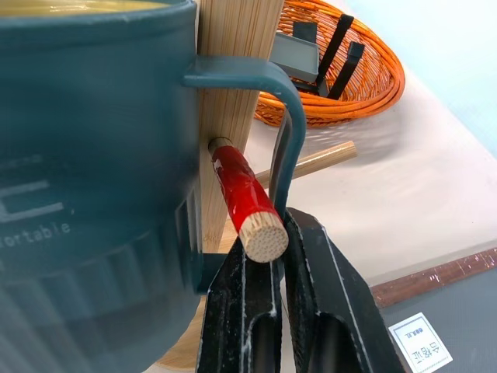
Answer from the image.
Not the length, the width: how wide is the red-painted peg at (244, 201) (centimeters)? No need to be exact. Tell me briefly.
Somewhere near 1 centimetre.
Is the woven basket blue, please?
No, it isn't.
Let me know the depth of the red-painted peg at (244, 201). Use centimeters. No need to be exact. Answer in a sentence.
I'd estimate 7 centimetres.
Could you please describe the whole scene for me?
A large teal mug with a handle fills the left side of the view, with a red-banded wooden stick and black gripper fingers near its handle. Behind them are pieces of light wood and an orange woven basket holding some dark items, all on a pale surface. A dark grey area with a small white label is visible at the lower right.
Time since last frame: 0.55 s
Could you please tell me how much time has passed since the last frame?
It has been 0.55 seconds since the last frame.
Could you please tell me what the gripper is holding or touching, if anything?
The black gripper fingers appear to be at the handle of the teal mug.
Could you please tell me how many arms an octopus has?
Eight arms.
